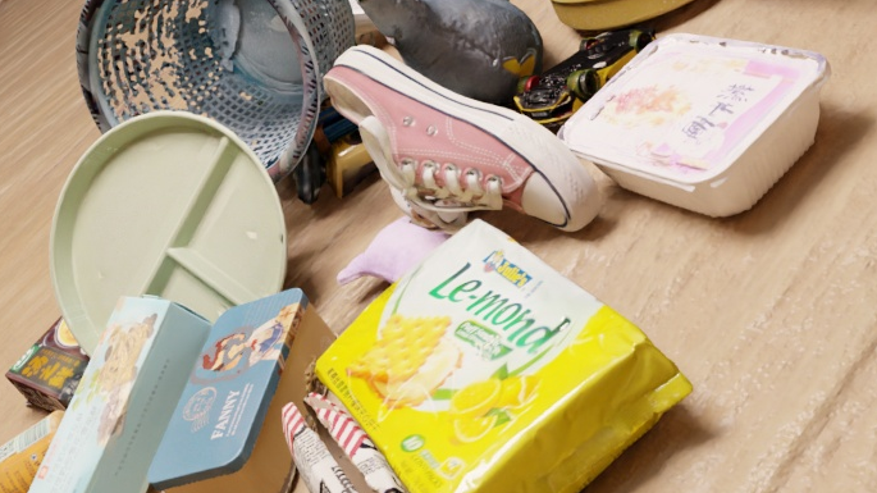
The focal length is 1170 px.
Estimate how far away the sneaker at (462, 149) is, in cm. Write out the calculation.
Opposite edges: (324, 88), (598, 215)
True span parallel to the image plane ≈ 22.5 cm
Apparent span = √((598 − 324)² + (215 − 88)²) = 302 px
Distance from the camera = focal length × true span ÷ apparent span = 1170 × 22.5 ÷ 302 = 87.2 cm
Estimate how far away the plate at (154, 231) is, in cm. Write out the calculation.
Opposite edges: (229, 129), (86, 352)
True span parallel to the image plane ≈ 22.1 cm
Apparent span = √((229 − 86)² + (352 − 129)²) = 265 px
Distance from the camera = focal length × true span ÷ apparent span = 1170 × 22.1 ÷ 265 = 97.6 cm
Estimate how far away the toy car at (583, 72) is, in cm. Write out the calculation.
Opposite edges: (540, 123), (643, 27)
True span parallel to the image plane ≈ 11.8 cm
Apparent span = √((643 − 540)² + (123 − 27)²) = 141 px
Distance from the camera = focal length × true span ÷ apparent span = 1170 × 11.8 ÷ 141 = 97.9 cm
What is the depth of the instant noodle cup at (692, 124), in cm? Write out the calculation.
Opposite edges: (559, 130), (816, 128)
True span parallel to the image plane ≈ 18.1 cm
Apparent span = √((816 − 559)² + (130 − 128)²) = 257 px
Distance from the camera = focal length × true span ÷ apparent span = 1170 × 18.1 ÷ 257 = 82.4 cm
